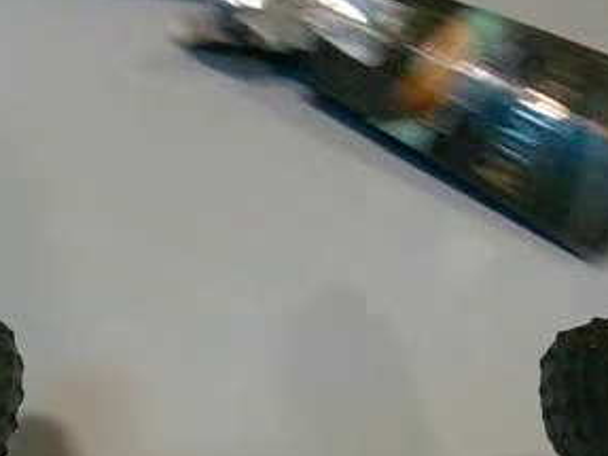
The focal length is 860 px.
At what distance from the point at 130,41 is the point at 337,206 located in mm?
79

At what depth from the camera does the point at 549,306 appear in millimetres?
168

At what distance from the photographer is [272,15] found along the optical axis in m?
0.22

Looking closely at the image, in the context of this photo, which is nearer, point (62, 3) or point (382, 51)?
point (382, 51)

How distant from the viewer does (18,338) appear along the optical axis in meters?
0.13

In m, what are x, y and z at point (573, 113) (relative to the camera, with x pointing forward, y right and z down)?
(0.188, 0.056, -0.024)

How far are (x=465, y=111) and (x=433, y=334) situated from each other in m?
0.06

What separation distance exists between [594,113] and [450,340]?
0.215 ft

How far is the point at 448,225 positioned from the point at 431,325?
3.6 cm

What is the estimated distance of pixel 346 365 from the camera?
139 millimetres

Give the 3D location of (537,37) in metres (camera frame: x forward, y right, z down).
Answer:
(0.202, 0.052, -0.043)

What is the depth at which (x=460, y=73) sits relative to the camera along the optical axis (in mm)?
194

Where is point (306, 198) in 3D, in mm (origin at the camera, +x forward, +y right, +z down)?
(179, 0, -6)

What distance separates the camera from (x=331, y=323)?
5.80 inches

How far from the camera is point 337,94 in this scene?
0.21 meters

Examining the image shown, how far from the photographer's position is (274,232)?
166 millimetres

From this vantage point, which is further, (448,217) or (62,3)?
(62,3)

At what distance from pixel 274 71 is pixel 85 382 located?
0.406ft

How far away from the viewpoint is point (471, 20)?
0.20 meters
